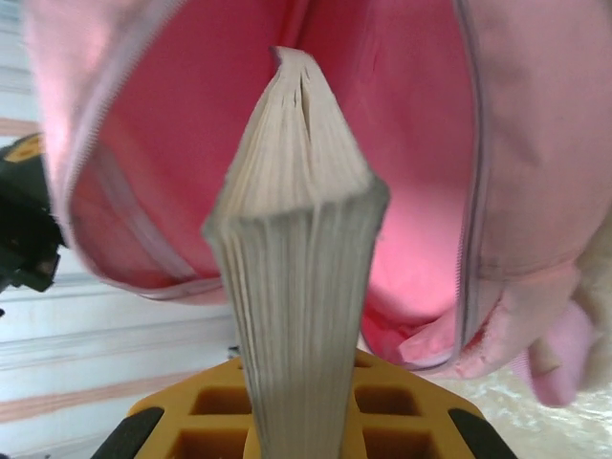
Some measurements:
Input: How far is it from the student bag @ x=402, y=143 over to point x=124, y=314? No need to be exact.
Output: Estimated: 69 centimetres.
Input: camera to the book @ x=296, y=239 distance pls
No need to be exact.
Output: Maybe 5 centimetres.
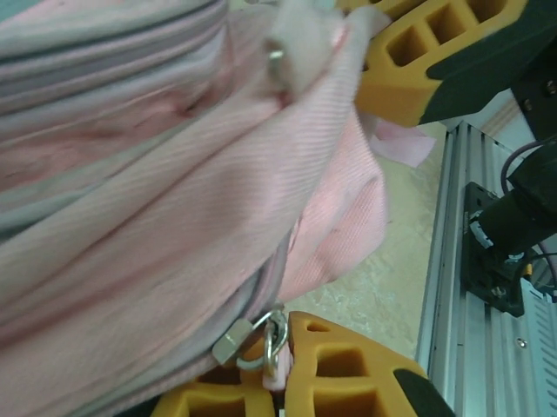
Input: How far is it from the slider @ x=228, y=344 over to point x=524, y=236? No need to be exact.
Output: Estimated: 42 centimetres.
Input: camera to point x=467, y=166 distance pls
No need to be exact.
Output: Maybe 53 centimetres.
